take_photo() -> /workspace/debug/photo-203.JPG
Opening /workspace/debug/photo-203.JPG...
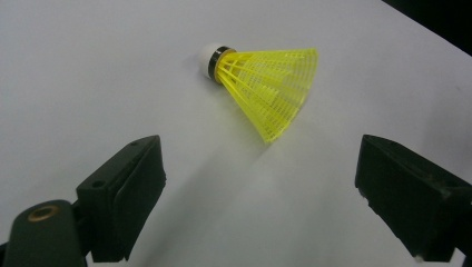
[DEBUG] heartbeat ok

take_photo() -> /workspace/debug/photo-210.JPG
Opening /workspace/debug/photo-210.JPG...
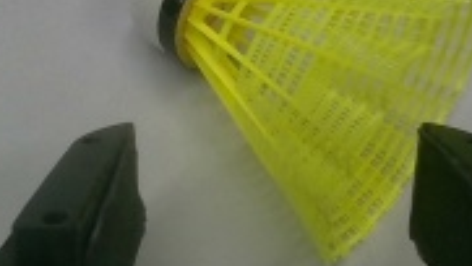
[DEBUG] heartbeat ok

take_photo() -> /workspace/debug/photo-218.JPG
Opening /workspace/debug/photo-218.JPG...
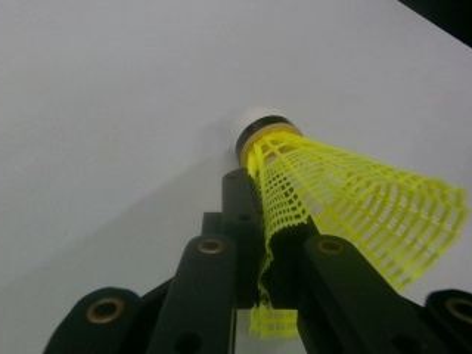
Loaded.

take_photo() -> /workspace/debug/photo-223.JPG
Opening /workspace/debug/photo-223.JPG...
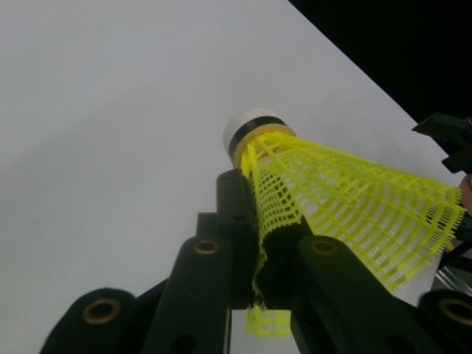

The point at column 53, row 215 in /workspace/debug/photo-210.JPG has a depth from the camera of 0.071m.
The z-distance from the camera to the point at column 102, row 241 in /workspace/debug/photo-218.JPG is 0.106m.
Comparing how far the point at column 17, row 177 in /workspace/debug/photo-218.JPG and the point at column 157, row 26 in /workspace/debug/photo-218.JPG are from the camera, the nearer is the point at column 17, row 177 in /workspace/debug/photo-218.JPG.
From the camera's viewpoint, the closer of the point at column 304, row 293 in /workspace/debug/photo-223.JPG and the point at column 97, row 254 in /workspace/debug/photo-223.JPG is the point at column 304, row 293 in /workspace/debug/photo-223.JPG.
